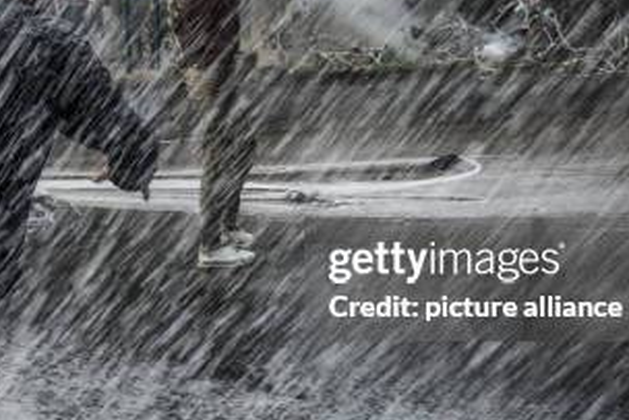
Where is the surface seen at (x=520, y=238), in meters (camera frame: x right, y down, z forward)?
(1.31, 0.18, 5.90)

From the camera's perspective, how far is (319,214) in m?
6.82

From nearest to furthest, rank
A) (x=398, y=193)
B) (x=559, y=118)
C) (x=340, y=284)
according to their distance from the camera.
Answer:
1. (x=340, y=284)
2. (x=398, y=193)
3. (x=559, y=118)

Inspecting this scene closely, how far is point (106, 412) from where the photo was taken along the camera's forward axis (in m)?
3.59

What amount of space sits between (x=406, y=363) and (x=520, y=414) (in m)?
0.64

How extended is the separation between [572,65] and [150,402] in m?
11.9

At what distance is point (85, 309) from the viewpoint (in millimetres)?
4846

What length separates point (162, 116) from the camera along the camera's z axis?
42.0 ft

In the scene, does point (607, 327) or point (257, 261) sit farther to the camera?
point (257, 261)

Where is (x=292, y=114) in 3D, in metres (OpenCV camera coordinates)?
(-0.32, -1.38, 12.59)

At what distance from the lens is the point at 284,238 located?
19.9ft

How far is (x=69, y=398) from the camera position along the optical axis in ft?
12.2

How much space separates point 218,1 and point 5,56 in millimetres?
3253

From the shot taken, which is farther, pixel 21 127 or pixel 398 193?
pixel 398 193

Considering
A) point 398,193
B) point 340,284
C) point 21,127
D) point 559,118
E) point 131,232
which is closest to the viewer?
point 21,127

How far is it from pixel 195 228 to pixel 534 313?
9.00 ft

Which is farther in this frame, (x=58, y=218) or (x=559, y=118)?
(x=559, y=118)

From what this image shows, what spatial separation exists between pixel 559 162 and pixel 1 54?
783 cm

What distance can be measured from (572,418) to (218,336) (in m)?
1.67

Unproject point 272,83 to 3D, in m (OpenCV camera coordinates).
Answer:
(-0.76, -2.26, 15.52)

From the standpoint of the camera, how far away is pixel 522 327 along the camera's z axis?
14.6 feet

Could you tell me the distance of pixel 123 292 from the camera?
5.07m

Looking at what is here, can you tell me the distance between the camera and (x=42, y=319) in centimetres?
469
